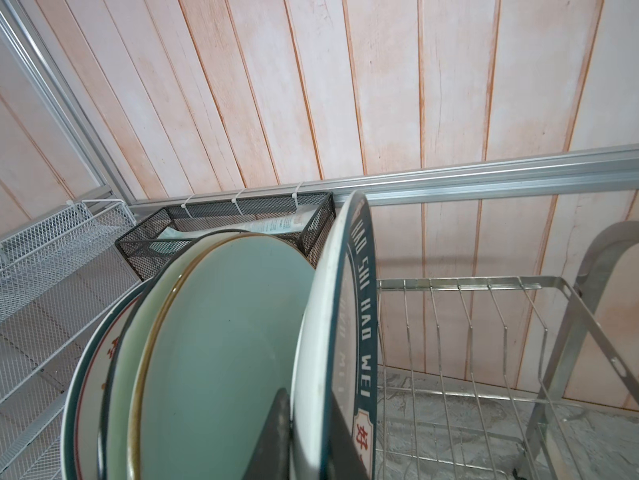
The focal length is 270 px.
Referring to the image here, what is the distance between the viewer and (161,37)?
0.369m

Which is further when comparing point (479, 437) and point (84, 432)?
point (479, 437)

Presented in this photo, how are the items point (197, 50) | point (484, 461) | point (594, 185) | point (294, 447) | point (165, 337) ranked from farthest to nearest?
point (484, 461)
point (197, 50)
point (594, 185)
point (165, 337)
point (294, 447)

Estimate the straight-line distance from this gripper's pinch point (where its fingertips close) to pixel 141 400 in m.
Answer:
0.061

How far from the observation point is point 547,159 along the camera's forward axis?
29.8 cm

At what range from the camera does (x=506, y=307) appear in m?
0.427

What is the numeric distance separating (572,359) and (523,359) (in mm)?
257

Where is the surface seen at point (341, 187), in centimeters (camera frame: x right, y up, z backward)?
(2.8, 6.7, -37.1)

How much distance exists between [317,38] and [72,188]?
1.616 ft

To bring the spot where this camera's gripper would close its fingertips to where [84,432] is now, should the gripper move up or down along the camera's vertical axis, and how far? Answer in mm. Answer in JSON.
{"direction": "down", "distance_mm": 40}

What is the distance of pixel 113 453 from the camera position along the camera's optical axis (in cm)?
9.0

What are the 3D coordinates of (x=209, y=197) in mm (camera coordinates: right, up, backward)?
(-190, 67, -451)

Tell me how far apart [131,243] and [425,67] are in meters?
0.455

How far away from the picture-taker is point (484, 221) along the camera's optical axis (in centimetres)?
37.2

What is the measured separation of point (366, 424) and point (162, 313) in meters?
0.138

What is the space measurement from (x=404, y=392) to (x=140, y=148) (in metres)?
0.646

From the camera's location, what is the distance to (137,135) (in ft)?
1.525

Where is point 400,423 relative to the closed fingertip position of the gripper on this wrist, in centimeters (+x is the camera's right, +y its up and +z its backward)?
(14.6, -24.4, -37.6)

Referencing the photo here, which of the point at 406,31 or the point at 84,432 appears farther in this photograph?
the point at 406,31

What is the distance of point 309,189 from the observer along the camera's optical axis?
0.375 metres

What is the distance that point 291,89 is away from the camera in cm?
35.9

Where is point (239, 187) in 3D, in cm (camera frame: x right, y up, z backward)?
(-14.2, 8.5, -46.5)

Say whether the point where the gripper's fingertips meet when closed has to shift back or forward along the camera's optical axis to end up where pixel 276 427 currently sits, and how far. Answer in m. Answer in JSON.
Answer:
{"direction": "back", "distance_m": 0.021}

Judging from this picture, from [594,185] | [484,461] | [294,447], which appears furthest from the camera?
[484,461]

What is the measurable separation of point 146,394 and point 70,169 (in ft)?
1.856

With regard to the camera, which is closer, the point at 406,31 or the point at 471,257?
the point at 406,31

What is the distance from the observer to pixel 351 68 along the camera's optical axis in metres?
0.328
